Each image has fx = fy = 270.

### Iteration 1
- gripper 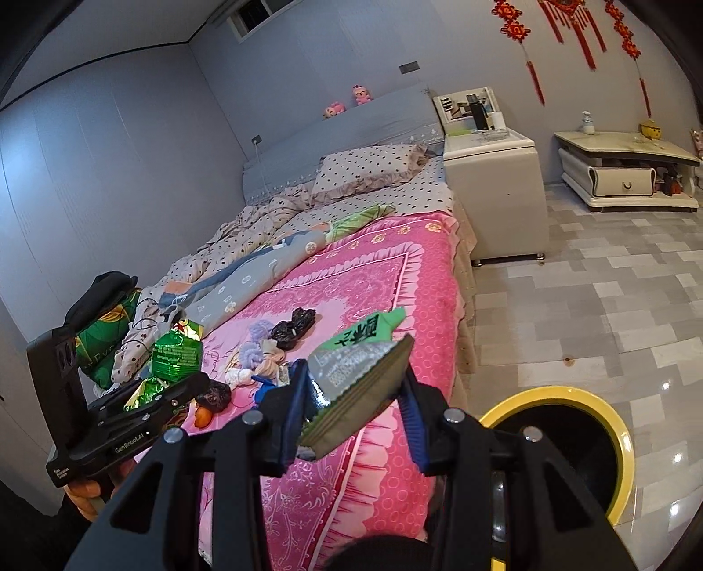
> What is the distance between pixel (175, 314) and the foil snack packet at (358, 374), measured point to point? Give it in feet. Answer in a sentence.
Measured point to point, pixel (175, 314) and the foil snack packet at (358, 374) are 3.4 ft apart.
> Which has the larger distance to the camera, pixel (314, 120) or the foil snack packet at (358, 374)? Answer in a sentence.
Given pixel (314, 120) and the foil snack packet at (358, 374), the farther one from the lens is pixel (314, 120).
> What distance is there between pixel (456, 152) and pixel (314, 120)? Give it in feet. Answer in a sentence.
distance from pixel (456, 152) to pixel (314, 120) is roughly 5.5 ft

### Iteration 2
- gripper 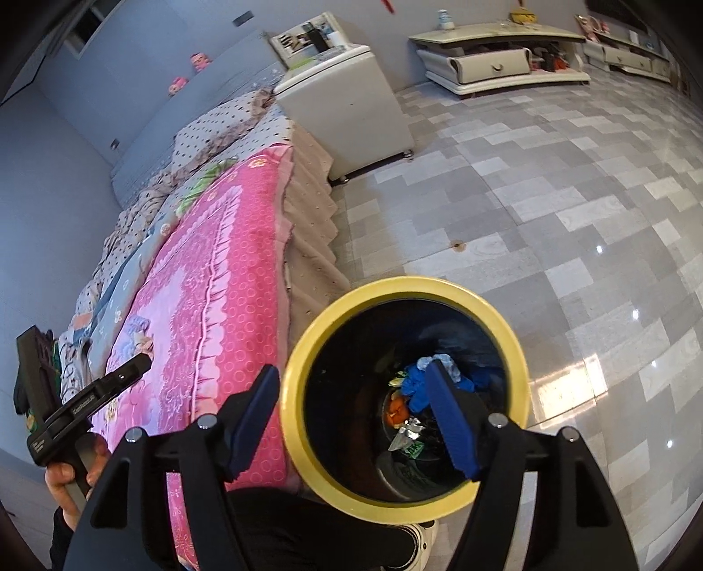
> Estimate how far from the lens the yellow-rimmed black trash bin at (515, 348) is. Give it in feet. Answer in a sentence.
The yellow-rimmed black trash bin at (515, 348) lies at roughly 0.7 ft from the camera.
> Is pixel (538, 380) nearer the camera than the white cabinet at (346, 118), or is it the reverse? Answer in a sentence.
Looking at pixel (538, 380) and the white cabinet at (346, 118), the camera sits closer to pixel (538, 380).
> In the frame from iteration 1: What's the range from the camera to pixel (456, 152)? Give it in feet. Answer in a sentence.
The camera sees pixel (456, 152) at a depth of 3.3 ft.
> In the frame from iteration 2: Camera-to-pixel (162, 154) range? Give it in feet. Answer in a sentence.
Looking through the camera, pixel (162, 154) is about 5.1 ft away.
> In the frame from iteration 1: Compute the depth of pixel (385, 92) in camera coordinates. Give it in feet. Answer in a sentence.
From the lens, pixel (385, 92) is about 5.7 ft away.
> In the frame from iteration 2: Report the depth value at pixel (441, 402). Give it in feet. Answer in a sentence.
The distance from the camera to pixel (441, 402) comes out to 0.3 ft.
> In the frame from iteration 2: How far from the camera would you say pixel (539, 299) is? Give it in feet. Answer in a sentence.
Pixel (539, 299) is at a depth of 2.1 ft.
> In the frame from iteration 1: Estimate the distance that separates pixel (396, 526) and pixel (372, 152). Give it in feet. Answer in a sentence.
As the crow flies, pixel (396, 526) to pixel (372, 152) is 6.3 ft.
